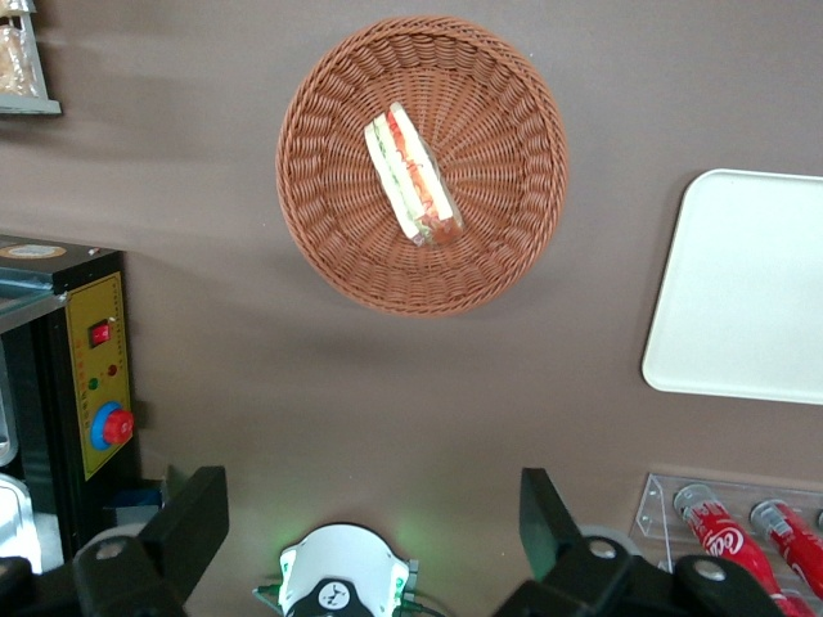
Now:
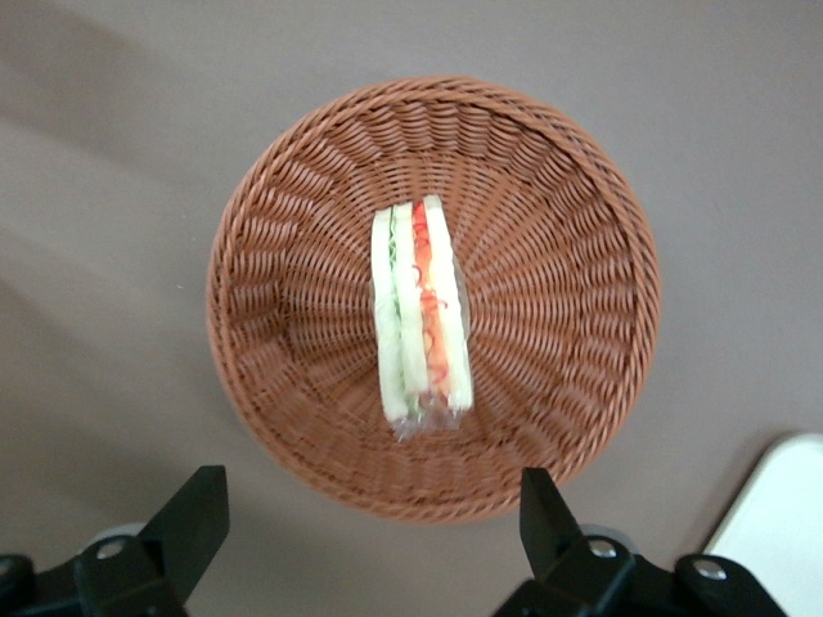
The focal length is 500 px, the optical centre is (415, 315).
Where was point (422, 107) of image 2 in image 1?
[366, 49]
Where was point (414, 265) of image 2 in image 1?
[396, 150]
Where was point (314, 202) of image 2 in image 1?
[325, 137]
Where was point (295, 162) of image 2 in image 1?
[304, 115]
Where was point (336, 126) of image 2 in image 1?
[320, 83]
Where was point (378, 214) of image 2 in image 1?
[366, 128]
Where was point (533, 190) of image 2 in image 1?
[458, 73]
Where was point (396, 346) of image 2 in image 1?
[401, 199]
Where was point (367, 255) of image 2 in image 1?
[368, 157]
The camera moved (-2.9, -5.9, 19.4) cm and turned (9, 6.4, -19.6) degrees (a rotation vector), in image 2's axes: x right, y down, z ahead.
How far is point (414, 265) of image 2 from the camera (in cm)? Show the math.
Match in image 1: (396, 150)
Lens distortion: small
Corrected for the turn = (396, 150) rotated by (-9, -6.4, 19.6) degrees = (384, 225)
Shift in y = 225 - 265 = -40 px
Pixels from centre = 225 - 315 = -90 px
Depth = (focal length · move down - pixels from centre · move ahead) / shift = (500 · (-5.9) - (-90) · 19.4) / (-40) = (-2950 - (-1746)) / (-40) = -1204 / (-40) = 30.1 cm
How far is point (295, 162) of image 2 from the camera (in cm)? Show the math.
Match in image 1: (304, 115)
Lens distortion: small
Corrected for the turn = (304, 115) rotated by (-9, -6.4, 19.6) degrees = (312, 163)
Shift in x = 312 - 295 = 17 px
Pixels from centre = 312 - 415 = -103 px
Depth = (focal length · move right - pixels from centre · move ahead) / shift = (500 · (-2.9) - (-103) · 19.4) / 17 = (-1450 - (-1998.2)) / 17 = 548.2 / 17 = 32.2 cm
